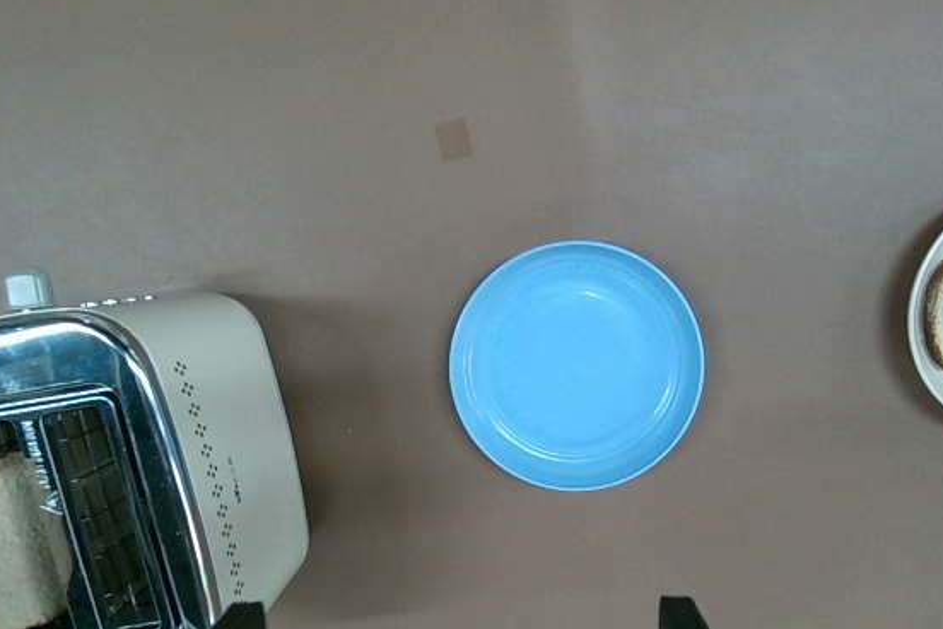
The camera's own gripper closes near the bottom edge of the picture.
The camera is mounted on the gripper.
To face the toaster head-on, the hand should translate 19.6 cm left and 2.2 cm up.
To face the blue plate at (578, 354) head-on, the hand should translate 6.5 cm right and 3.6 cm up.
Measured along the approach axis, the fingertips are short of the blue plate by 37.2 cm.
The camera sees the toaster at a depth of 36.7 cm.
